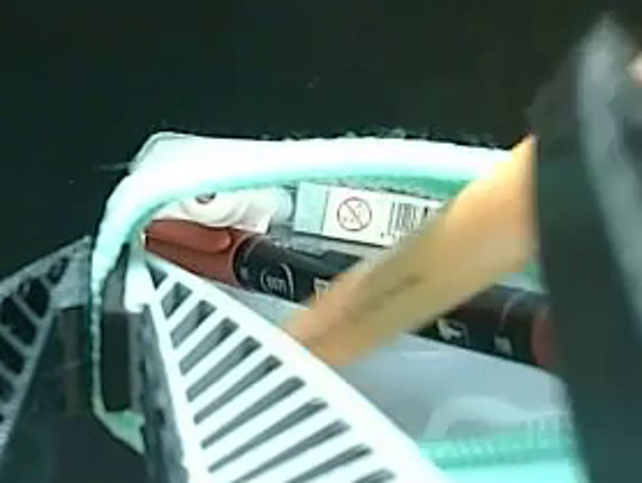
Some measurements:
Which one's further back, point x=377, y=15 or point x=266, y=470?
Point x=377, y=15.

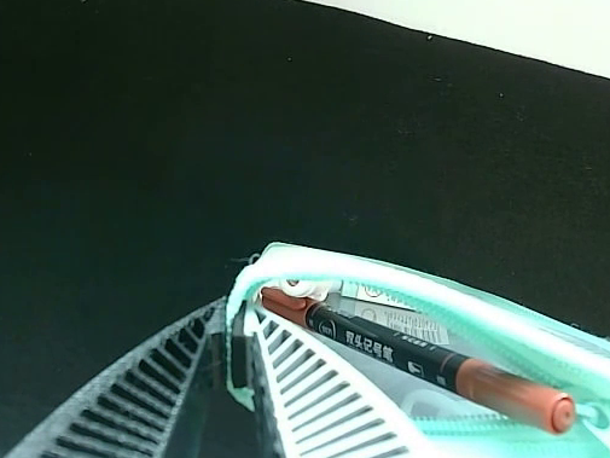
Which one's further back, point x=83, y=289 or the brown marker seen at x=428, y=365?
Point x=83, y=289.

